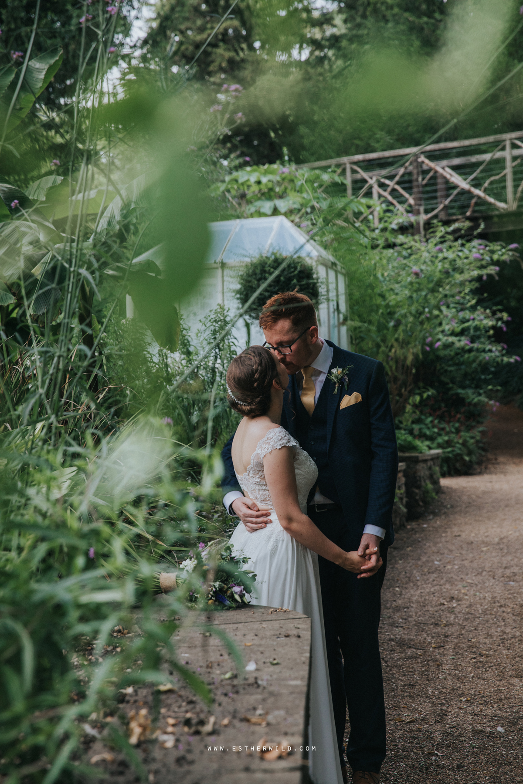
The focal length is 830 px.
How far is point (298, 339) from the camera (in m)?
3.02
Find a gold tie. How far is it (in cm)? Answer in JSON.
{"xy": [308, 390], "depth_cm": 324.9}
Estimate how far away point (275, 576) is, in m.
2.74
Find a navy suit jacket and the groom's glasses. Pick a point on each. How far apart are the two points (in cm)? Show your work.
Navy suit jacket: at (351, 444), depth ≈ 306.8 cm
Groom's glasses: at (284, 347), depth ≈ 297.7 cm
Difference in the image plane ≈ 43.1 cm
Depth difference = 306.8 - 297.7 = 9.1 cm
Distance = sqrt(difference in the image plane^2 + depth difference^2) = sqrt(43.1^2 + 9.1^2) = 44.1 cm
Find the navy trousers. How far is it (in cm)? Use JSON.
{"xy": [352, 647], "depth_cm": 308.5}
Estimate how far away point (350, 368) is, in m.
3.15
